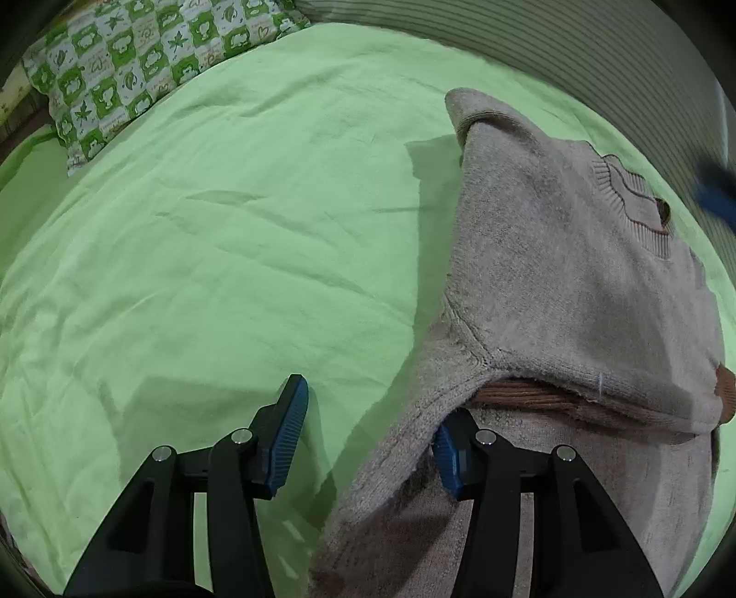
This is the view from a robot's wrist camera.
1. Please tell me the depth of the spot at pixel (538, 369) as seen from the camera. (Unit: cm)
Roughly 11.0 centimeters from the viewpoint.
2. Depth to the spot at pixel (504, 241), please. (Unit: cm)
13.0 centimeters from the camera.
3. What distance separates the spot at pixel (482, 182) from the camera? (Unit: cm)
The camera is 13.8 centimeters from the spot at pixel (482, 182).
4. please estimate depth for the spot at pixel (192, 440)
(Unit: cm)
Roughly 12.9 centimeters.
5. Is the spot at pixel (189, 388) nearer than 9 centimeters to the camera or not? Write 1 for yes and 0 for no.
0
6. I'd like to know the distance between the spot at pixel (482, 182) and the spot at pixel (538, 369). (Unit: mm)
About 103 millimeters apart.
